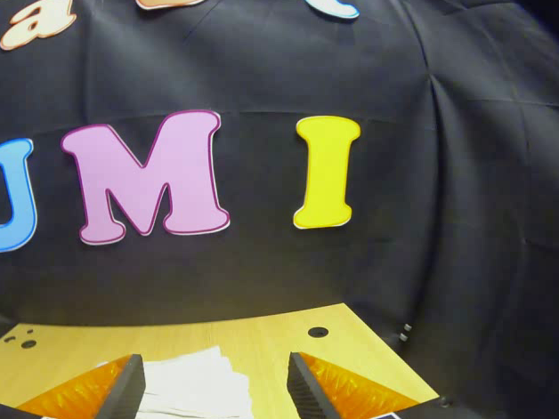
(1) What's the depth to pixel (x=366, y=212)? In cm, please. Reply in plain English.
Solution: Close to 77.6 cm.
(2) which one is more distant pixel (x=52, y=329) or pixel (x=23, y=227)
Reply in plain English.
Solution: Pixel (x=52, y=329), I'd say.
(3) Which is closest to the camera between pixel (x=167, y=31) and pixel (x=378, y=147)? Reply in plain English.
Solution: I'd say pixel (x=167, y=31).
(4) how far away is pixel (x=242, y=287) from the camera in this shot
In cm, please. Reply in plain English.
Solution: Close to 73.2 cm.
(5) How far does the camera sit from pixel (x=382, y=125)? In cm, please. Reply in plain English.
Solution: It's 73.1 cm away.
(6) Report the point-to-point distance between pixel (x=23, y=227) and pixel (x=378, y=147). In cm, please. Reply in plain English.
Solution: Around 95.7 cm.
